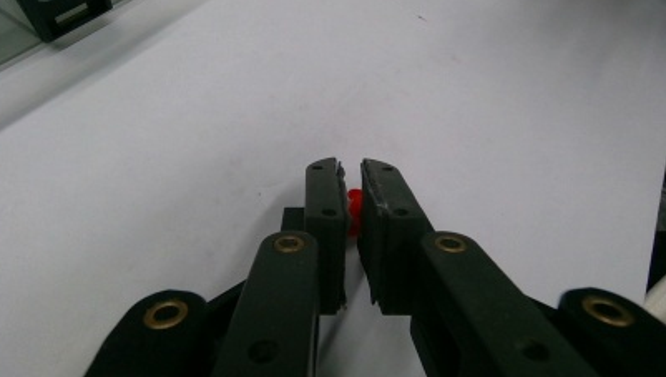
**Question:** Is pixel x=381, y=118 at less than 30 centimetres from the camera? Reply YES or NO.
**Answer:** YES

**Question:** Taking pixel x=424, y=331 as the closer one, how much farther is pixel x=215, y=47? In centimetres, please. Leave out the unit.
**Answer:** 6.6

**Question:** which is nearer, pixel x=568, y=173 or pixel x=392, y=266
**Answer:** pixel x=392, y=266

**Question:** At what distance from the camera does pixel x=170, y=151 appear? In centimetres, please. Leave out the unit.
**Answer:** 11.6

